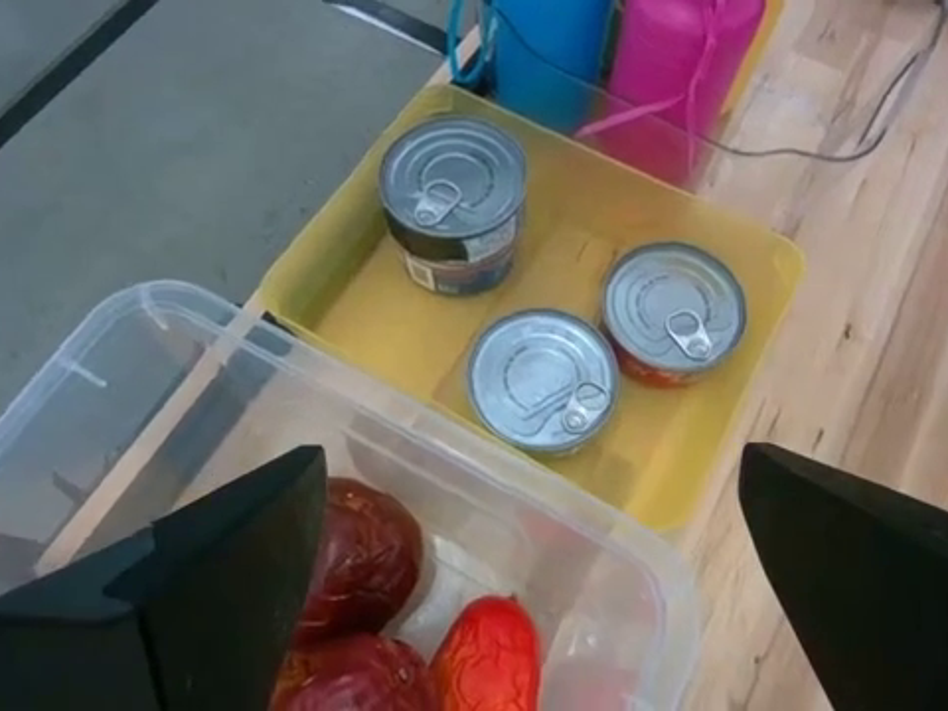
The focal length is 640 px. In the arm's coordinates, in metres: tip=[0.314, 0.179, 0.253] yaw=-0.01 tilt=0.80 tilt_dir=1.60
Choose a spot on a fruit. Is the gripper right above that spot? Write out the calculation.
Fruit: pixel (486, 664)
Going straight down, the gripper lands at: (528, 606)
Error right in the picture ≈ -0.020 m
Error up in the picture ≈ -0.028 m
Picture right, in the arm's axes = (cos(yaw), sin(yaw)) = (cos(-0.01), sin(-0.01)) = (1.000, -0.010)
Picture up, in the arm's axes = (-sin(yaw), cos(yaw)) = (0.010, 1.000)
Move = error right · picture right + error up · picture up = -0.020 · (1.000, -0.010) + (-0.028) · (0.010, 1.000) = (-0.020, -0.028) m
New position = tip + move = (0.314, 0.179) + (-0.020, -0.028) = (0.294, 0.151) m
Length of the move = √((-0.020)² + (-0.028)²) = 0.034 m
Lined up (within 0.02 m)? 0.034 ≥ 0.02, so no
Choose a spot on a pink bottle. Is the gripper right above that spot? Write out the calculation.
Pink bottle: pixel (688, 38)
Going straight down, the gripper lands at: (528, 606)
Error right in the picture ≈ 0.091 m
Error up in the picture ≈ 0.263 m
Picture right, in the arm's axes = (cos(yaw), sin(yaw)) = (cos(-0.01), sin(-0.01)) = (1.000, -0.010)
Picture up, in the arm's axes = (-sin(yaw), cos(yaw)) = (0.010, 1.000)
Move = error right · picture right + error up · picture up = 0.091 · (1.000, -0.010) + 0.263 · (0.010, 1.000) = (0.094, 0.262) m
New position = tip + move = (0.314, 0.179) + (0.094, 0.262) = (0.408, 0.441) m
Length of the move = √(0.094² + 0.262²) = 0.278 m
Lined up (within 0.02 m)? 0.278 ≥ 0.02, so no
